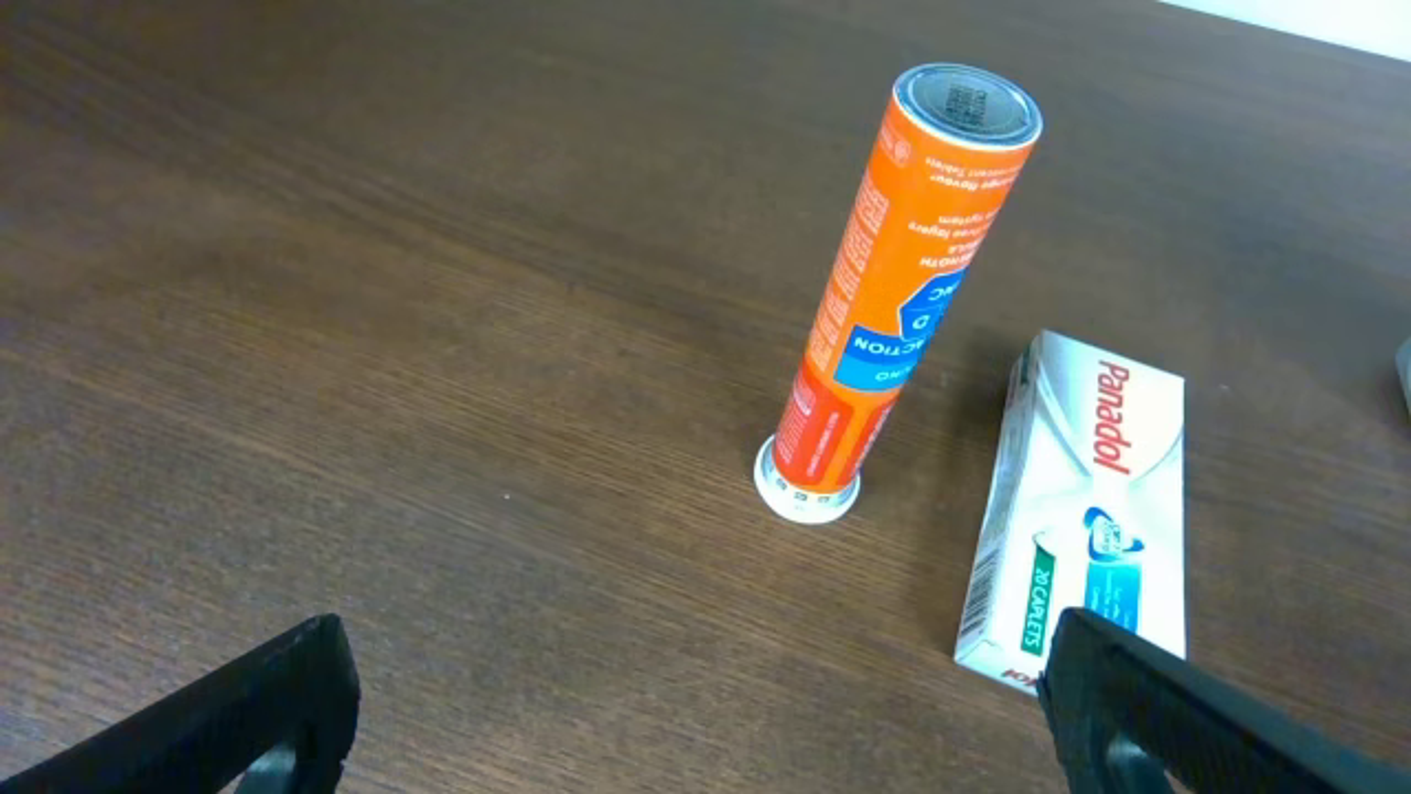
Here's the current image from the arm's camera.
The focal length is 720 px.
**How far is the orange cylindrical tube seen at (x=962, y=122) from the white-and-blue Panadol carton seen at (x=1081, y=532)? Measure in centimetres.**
13.3 centimeters

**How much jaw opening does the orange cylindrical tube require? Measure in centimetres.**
2.7 centimeters

